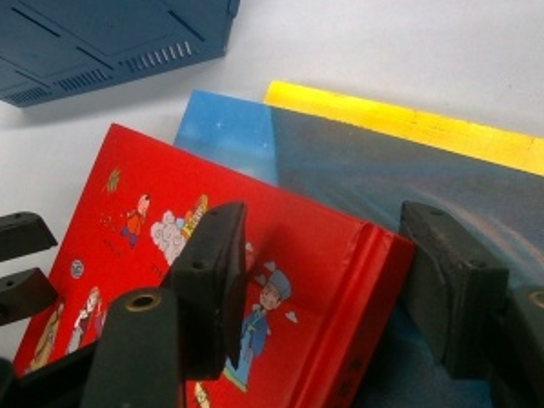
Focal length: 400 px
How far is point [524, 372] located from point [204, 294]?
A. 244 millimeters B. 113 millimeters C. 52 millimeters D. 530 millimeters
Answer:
C.
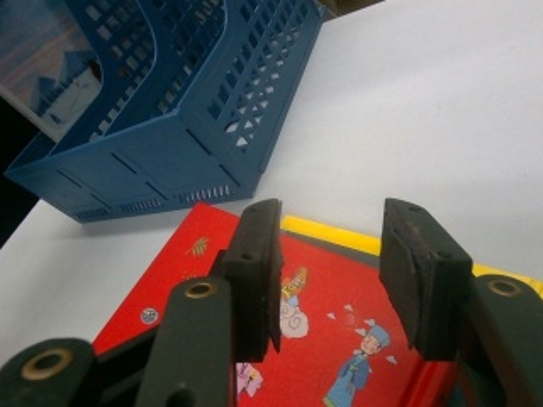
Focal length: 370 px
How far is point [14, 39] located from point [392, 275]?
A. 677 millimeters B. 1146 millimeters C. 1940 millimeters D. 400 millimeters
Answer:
D.
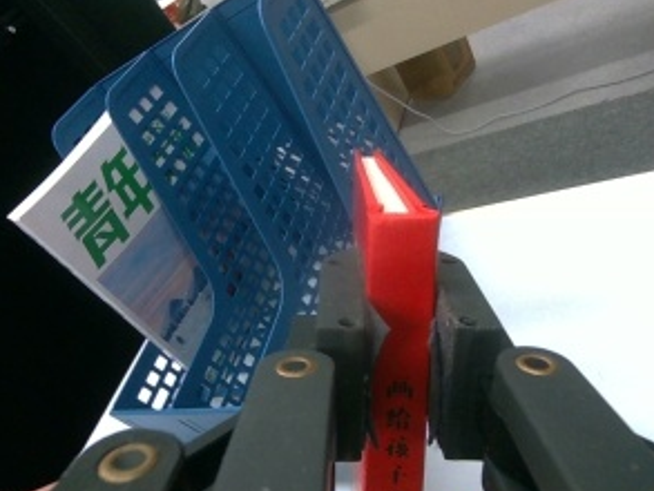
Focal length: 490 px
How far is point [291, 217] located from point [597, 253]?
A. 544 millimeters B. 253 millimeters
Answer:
B.
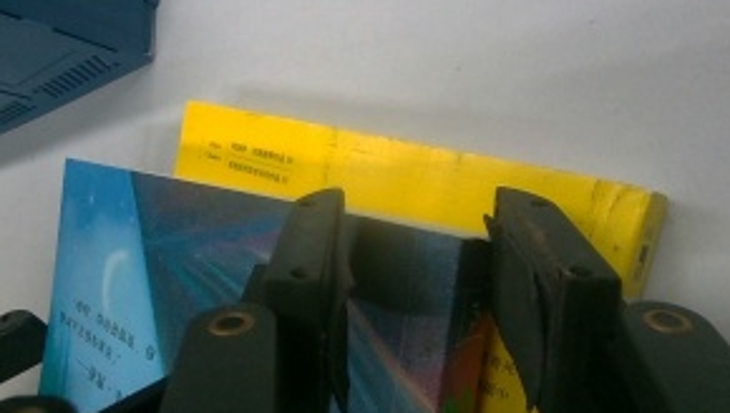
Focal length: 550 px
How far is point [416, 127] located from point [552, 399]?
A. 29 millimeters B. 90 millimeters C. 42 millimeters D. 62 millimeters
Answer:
B.
